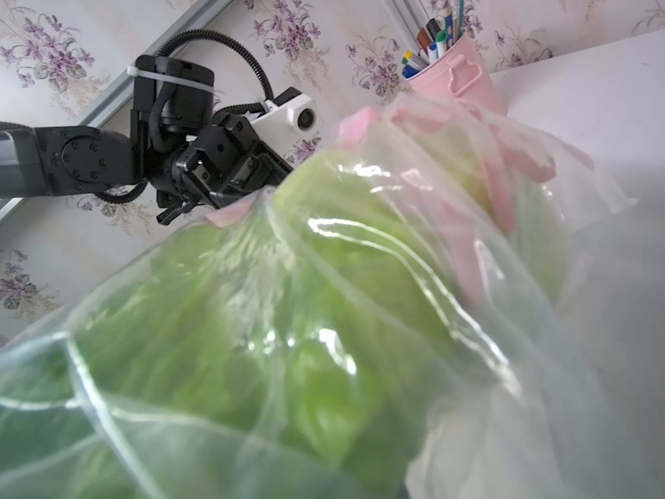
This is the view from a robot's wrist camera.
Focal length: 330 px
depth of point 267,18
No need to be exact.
616 mm.
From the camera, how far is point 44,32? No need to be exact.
551 mm.
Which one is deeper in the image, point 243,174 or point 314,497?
Point 243,174.
